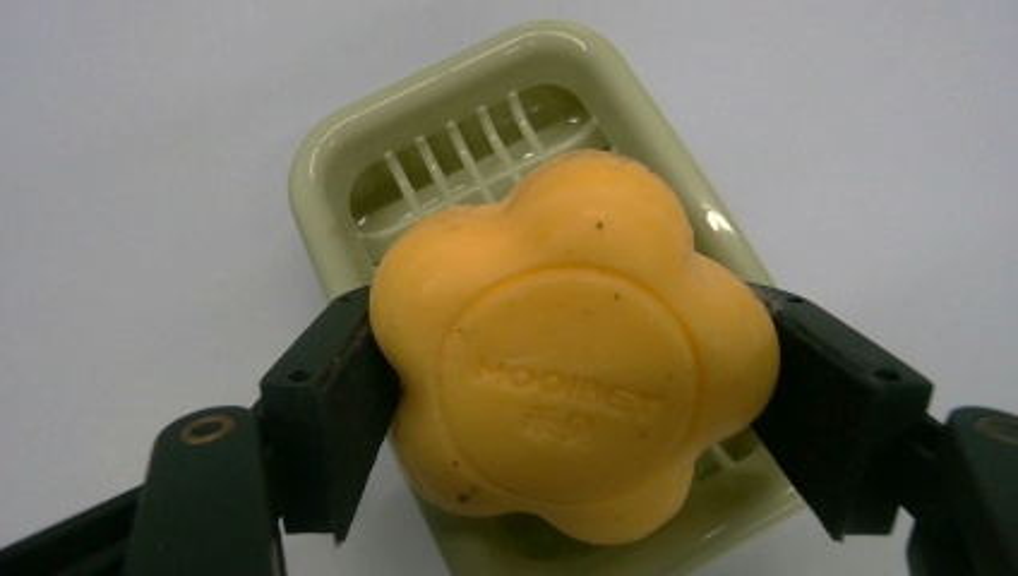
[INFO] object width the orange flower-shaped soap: 5.2 centimeters
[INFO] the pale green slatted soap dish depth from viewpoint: 13.7 centimeters
